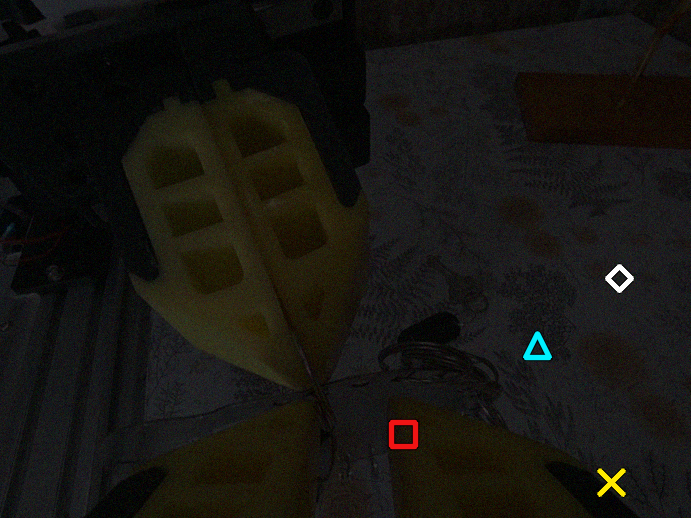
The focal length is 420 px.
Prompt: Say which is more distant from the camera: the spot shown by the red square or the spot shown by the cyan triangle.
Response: The farther one is the spot shown by the cyan triangle.

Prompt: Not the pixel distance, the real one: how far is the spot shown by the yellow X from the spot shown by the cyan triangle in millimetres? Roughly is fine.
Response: Looks like 89 mm.

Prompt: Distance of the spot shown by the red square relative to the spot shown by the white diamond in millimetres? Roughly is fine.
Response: ~324 mm

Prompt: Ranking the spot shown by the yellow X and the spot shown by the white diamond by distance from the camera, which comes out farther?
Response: The spot shown by the white diamond, I'd say.

